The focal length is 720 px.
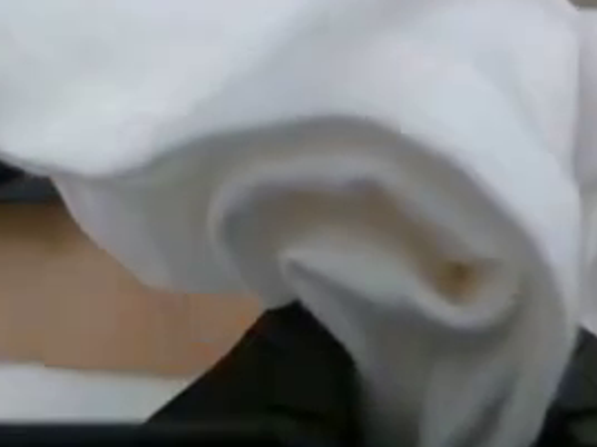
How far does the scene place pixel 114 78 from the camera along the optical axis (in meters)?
0.079

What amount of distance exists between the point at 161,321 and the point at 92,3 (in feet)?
0.520

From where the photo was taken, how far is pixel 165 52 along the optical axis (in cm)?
8.1

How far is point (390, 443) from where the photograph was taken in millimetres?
75

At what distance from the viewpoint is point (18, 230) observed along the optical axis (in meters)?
0.223

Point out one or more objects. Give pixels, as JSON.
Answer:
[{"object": "white garment", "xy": [446, 343]}]

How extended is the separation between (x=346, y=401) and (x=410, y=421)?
0.035 ft

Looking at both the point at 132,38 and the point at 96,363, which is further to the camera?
the point at 96,363

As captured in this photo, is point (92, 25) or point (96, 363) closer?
point (92, 25)

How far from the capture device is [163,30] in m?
0.081

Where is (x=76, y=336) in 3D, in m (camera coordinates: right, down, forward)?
(-0.065, 0.033, 0.219)

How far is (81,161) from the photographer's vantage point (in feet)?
0.255

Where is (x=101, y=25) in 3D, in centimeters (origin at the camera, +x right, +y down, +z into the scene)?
(-2.2, -2.2, 8.0)

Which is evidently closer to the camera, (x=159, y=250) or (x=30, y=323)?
(x=159, y=250)

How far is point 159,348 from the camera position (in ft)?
0.737

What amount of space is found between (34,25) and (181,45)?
0.016 metres

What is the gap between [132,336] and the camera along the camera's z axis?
224 millimetres
